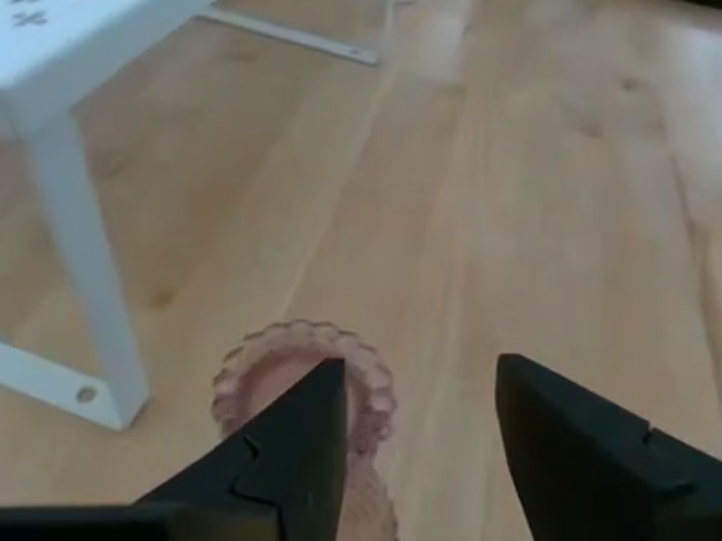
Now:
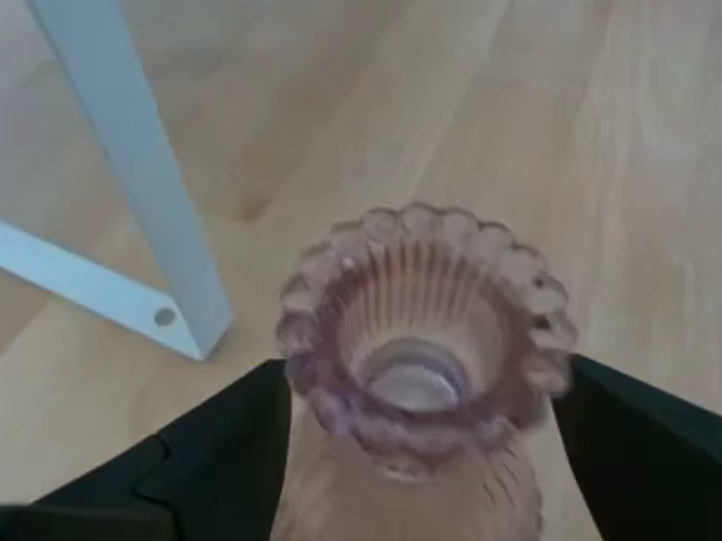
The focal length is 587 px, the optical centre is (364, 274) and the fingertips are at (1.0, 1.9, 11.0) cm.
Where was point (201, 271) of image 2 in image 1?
[125, 354]
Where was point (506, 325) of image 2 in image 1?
[355, 395]
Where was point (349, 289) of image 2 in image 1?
[256, 377]
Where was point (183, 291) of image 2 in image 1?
[110, 371]
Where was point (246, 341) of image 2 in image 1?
[160, 413]
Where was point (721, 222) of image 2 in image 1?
[531, 308]
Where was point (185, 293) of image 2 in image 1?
[111, 372]
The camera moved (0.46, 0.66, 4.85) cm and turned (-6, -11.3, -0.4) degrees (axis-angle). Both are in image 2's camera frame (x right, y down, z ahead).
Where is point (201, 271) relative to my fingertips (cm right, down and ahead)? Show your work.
Match in image 1: (125, 354)
Lens distortion: small
Corrected for the turn = (125, 354) rotated by (6, 11.3, 0.4) degrees = (253, 288)
Disparity in x = 253 − 201 = 52 px
Pixels from centre = 253 − 364 = -111 px
Depth = (focal length × move right − pixels from centre × move ahead) ÷ disparity = (587 × 0.46 − (-111) × 4.85) ÷ 52 = (270.02 − (-538.35)) ÷ 52 = 808.37 ÷ 52 = 15.5 cm
Right of the camera = (x − centre x) × depth ÷ focal length = (201 − 364) × 15.5 ÷ 587 = -4.3 cm
Down from the camera = (y − centre y) × depth ÷ focal length = (271 − 274) × 15.5 ÷ 587 = -0.1 cm
From the fingertips = (right, down, depth) − fingertips = (-4.3, -0.1, 15.5) − (1.0, 1.9, 11.0) = (-5.3, -2.0, 4.5) cm
Is that point where the fingertips would close? no
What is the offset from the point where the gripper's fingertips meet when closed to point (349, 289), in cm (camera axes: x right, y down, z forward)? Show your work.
Match in image 1: (256, 377)
Lens distortion: small
Corrected for the turn = (256, 377) rotated by (6, 11.3, 0.4) degrees = (373, 313)
Disparity in x = 373 − 349 = 24 px
Pixels from centre = 373 − 364 = 9 px
Depth = (focal length × move right − pixels from centre × move ahead) ÷ disparity = (587 × 0.46 − 9 × 4.85) ÷ 24 = (270.02 − 43.65) ÷ 24 = 226.37 ÷ 24 = 9.4 cm
Right of the camera = (x − centre x) × depth ÷ focal length = (349 − 364) × 9.4 ÷ 587 = -0.2 cm
Down from the camera = (y − centre y) × depth ÷ focal length = (289 − 274) × 9.4 ÷ 587 = 0.2 cm
From the fingertips = (right, down, depth) − fingertips = (-0.2, 0.2, 9.4) − (1.0, 1.9, 11.0) = (-1.2, -1.7, -1.6) cm
Is that point where the fingertips would close? no
